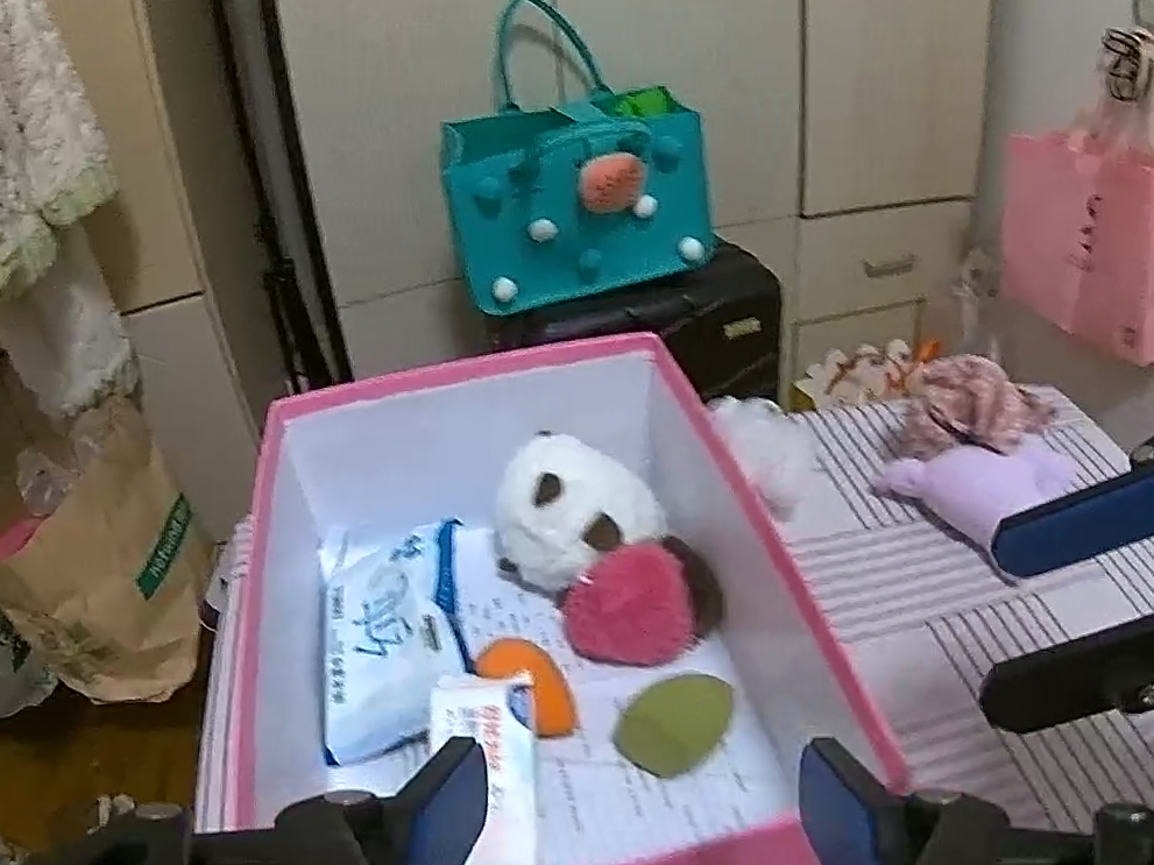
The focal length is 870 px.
From this vantage point, how far off is the pink bag?
a: 53.9 inches b: 78.0 inches c: 37.3 inches d: 25.8 inches

c

How wide does the red pompom at (x=628, y=609) measure?
a: 2.3 inches b: 4.9 inches

a

Can I get the width of the white fluffy toy at (x=570, y=504)?
a: 1.3 inches b: 6.4 inches c: 2.9 inches d: 0.6 inches

c

What is the distance between the camera and the red pompom at (x=628, y=609)?
a: 15.2 inches b: 29.0 inches

a

What distance separates the teal handbag from the camera?
a: 22.3 inches b: 14.3 inches c: 34.9 inches d: 54.6 inches

c

